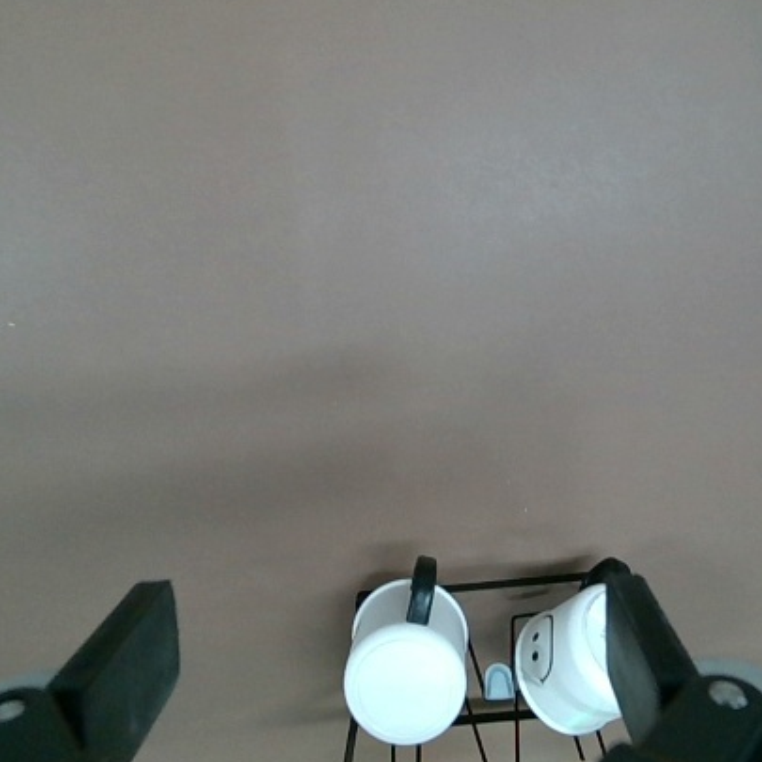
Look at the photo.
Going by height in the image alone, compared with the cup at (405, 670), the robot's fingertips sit higher.
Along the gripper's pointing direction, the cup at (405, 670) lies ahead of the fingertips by 33.2cm.
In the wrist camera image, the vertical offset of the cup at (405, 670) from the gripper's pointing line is 22.8cm down.
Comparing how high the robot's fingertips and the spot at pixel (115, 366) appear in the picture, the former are lower.
